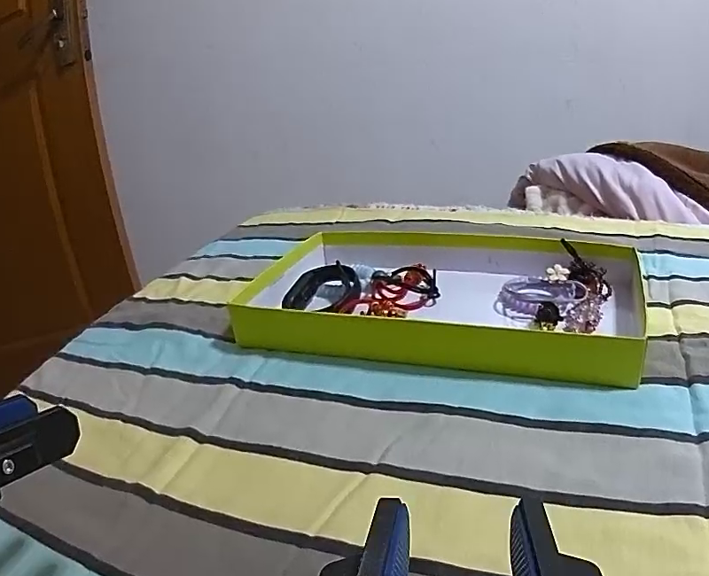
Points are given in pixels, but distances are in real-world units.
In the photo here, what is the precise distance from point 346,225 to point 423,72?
0.948 m

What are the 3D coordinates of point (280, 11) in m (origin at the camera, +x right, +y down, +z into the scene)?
(-0.220, -0.730, 1.300)

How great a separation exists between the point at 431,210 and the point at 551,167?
1.078 feet

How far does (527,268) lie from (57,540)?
1.276ft

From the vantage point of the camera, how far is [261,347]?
1.263ft

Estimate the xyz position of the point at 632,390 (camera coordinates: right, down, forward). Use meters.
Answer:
(0.158, 0.056, 0.279)

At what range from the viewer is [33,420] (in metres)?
0.169

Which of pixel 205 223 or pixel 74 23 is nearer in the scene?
pixel 74 23

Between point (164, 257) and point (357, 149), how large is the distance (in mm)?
630

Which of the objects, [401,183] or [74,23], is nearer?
[74,23]

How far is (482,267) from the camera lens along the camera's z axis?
449 millimetres

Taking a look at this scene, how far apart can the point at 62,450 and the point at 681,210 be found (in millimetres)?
697

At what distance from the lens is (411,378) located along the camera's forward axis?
32.4 centimetres

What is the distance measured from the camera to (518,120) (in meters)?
1.457

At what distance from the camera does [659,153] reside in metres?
0.743

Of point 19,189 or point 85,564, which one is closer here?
point 85,564

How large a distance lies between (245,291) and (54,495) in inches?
7.92

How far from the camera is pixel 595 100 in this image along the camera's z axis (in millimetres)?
1443

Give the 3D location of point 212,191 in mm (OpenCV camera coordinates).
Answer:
(-401, -275, 1482)

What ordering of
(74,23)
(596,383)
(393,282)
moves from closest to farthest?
(596,383) → (393,282) → (74,23)

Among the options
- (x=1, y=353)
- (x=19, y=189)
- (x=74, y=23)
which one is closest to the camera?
(x=74, y=23)

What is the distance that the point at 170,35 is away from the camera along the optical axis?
1299 millimetres

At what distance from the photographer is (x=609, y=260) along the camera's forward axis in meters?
0.400
